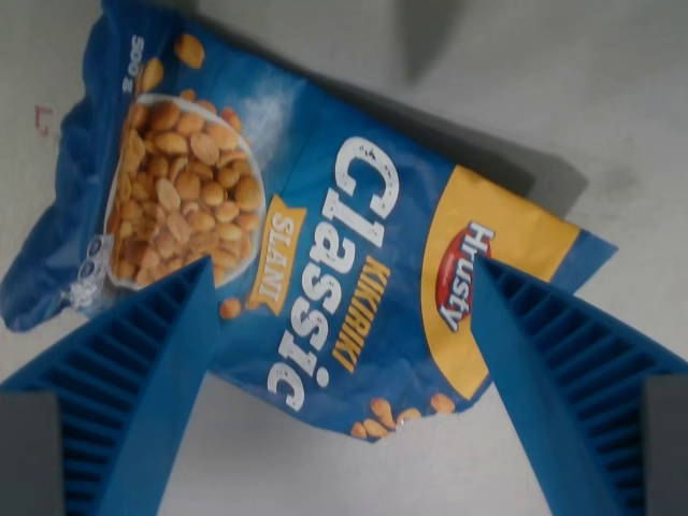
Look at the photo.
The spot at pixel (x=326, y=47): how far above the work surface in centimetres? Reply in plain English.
Measured up from the work surface, the spot at pixel (x=326, y=47) is at 0.0 cm.

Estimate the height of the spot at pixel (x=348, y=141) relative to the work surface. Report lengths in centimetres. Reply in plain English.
Measured up from the work surface, the spot at pixel (x=348, y=141) is at 1.6 cm.

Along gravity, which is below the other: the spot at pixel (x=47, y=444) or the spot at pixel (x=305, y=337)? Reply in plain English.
The one that's lower is the spot at pixel (x=305, y=337).

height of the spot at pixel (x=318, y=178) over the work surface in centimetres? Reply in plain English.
Measured up from the work surface, the spot at pixel (x=318, y=178) is at 1.6 cm.

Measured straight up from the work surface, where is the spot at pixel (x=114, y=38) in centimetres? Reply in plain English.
The spot at pixel (x=114, y=38) is 2.6 cm above the work surface.

